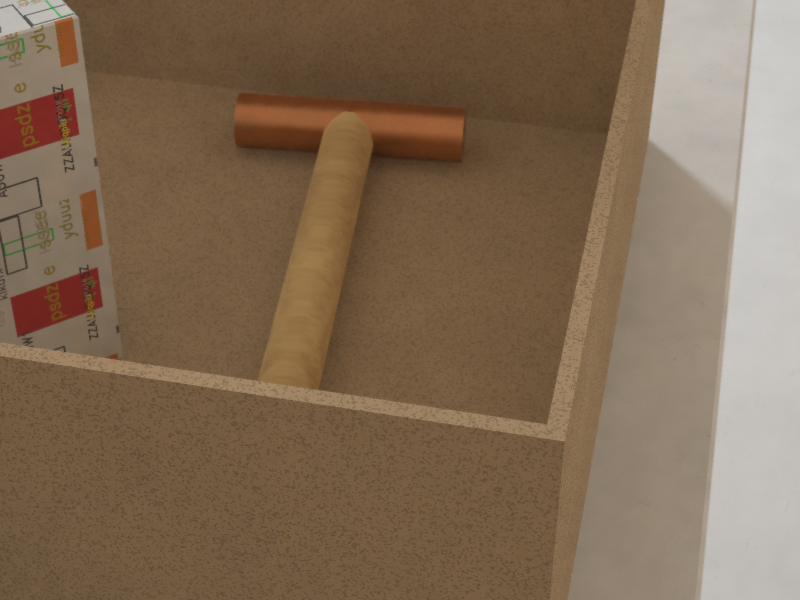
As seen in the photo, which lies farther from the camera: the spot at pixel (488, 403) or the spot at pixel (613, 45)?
the spot at pixel (613, 45)
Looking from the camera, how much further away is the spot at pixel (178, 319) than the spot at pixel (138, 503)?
24.6 centimeters
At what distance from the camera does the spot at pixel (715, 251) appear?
76.3 centimeters
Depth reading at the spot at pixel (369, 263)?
75.0 centimeters
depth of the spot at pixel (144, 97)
85.5 centimeters
